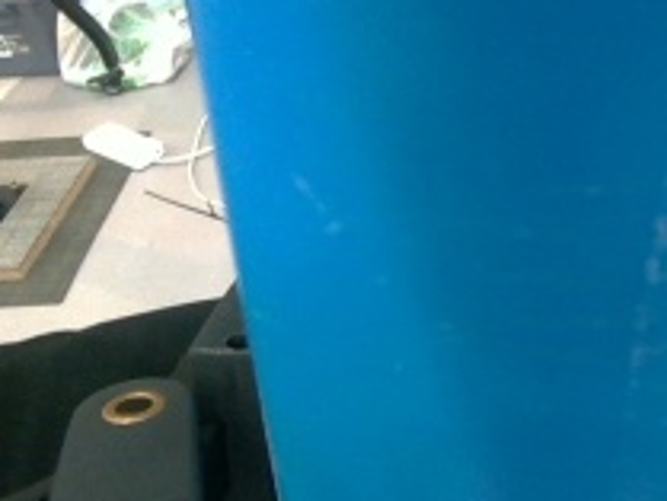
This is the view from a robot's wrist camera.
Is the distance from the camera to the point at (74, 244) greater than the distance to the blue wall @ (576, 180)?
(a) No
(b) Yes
(b) Yes
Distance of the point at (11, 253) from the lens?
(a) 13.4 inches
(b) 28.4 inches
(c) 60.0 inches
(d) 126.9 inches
(c) 60.0 inches
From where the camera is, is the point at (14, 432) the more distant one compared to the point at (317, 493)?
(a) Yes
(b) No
(a) Yes
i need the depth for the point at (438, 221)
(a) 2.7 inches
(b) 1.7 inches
(b) 1.7 inches
